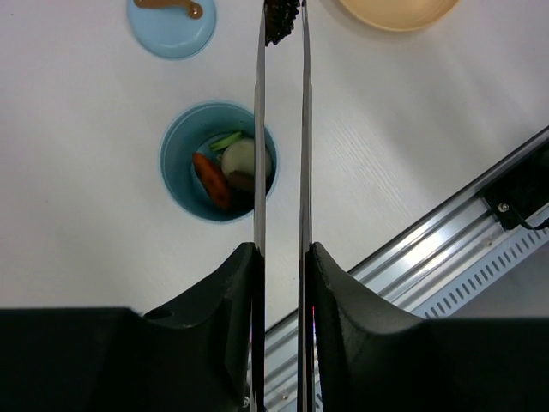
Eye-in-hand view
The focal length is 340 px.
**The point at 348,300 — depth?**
roughly 8 cm

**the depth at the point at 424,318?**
roughly 3 cm

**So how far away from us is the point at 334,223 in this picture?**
roughly 45 cm

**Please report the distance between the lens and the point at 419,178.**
roughly 46 cm

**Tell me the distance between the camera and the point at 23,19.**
roughly 42 cm

